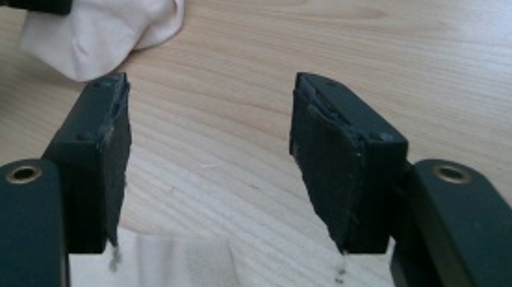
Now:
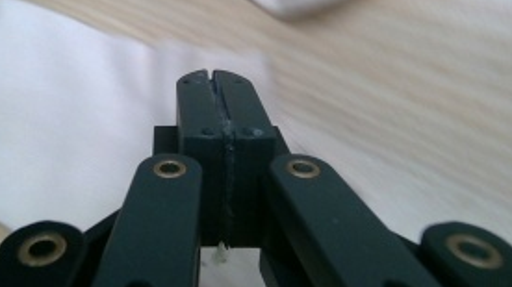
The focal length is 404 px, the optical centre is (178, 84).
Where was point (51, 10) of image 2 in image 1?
hidden
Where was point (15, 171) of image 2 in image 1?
out of view
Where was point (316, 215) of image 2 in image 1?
on the gripper
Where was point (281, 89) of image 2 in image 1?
[259, 254]
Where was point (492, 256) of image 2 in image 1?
on the gripper
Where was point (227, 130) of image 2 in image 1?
on the gripper
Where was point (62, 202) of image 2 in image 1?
out of view
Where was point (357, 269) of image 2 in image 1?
on the gripper
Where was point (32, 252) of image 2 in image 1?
on the gripper
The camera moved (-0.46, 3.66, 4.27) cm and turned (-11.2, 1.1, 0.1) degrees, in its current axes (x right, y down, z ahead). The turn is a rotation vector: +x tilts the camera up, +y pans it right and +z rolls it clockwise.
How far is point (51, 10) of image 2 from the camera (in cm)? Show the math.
Same point in image 1: hidden, so can't triangulate
Depth by eye ≈ 18.6 cm
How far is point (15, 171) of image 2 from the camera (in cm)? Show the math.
Same point in image 1: out of view, so can't triangulate
Depth by eye ≈ 14.6 cm
